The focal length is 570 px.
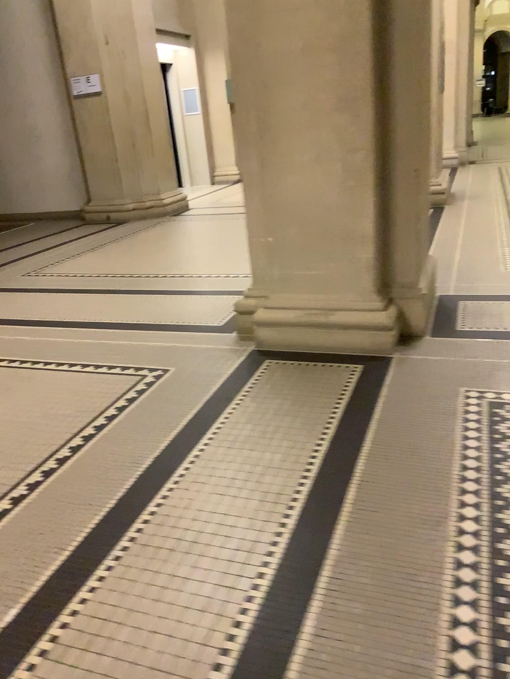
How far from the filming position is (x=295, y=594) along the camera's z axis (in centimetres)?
143

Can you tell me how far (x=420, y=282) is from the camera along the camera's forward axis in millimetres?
2922

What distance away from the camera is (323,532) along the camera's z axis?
5.35 ft

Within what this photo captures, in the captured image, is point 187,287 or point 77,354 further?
point 187,287

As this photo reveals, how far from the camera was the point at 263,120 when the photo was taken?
2.65m

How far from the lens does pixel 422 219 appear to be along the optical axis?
2800 mm

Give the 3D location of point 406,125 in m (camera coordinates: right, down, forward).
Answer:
(0.68, -0.95, 2.55)

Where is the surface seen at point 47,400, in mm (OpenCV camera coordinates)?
(-952, 281, 2637)

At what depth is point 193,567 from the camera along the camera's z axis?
1552mm

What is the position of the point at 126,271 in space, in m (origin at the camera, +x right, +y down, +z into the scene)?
(-1.09, -0.58, 4.83)

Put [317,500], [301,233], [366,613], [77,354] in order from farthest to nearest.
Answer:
[77,354]
[301,233]
[317,500]
[366,613]

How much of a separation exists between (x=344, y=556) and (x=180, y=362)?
1576 millimetres

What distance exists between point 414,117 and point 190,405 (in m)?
1.61

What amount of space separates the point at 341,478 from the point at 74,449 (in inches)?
40.7

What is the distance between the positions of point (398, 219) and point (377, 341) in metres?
0.59

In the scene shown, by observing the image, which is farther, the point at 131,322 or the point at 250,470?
the point at 131,322

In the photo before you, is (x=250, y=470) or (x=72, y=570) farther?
(x=250, y=470)

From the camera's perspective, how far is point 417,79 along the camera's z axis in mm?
2496

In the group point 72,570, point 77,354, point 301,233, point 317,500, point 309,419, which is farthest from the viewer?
point 77,354

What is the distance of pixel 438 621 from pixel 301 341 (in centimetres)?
167

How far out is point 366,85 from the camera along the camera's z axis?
2490 millimetres

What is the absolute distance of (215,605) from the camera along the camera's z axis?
142cm

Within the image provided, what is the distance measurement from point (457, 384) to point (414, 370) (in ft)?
0.68
